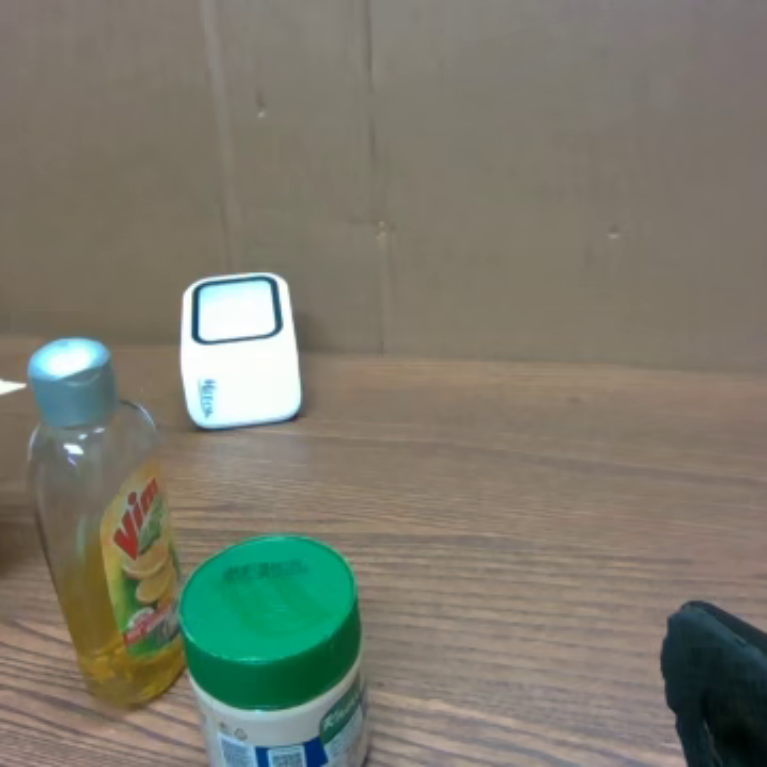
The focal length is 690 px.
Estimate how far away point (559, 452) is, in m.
0.476
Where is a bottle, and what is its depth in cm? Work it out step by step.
Position in the image: (96, 486)
Edges: (38, 532), (166, 510)
Apparent size = sqrt((166 - 38)**2 + (532 - 510)**2) = 130 px
True size ~ 5.1 cm
Distance = focal length * true size / apparent size = 690 * 5.1 / 130 = 27.1 cm
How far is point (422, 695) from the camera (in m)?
0.305
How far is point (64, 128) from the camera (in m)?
0.670
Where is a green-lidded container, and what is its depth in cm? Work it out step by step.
Position in the image: (271, 595)
Edges: (184, 633), (358, 614)
Apparent size = sqrt((358 - 184)**2 + (633 - 614)**2) = 175 px
True size ~ 6.0 cm
Distance = focal length * true size / apparent size = 690 * 6.0 / 175 = 23.7 cm
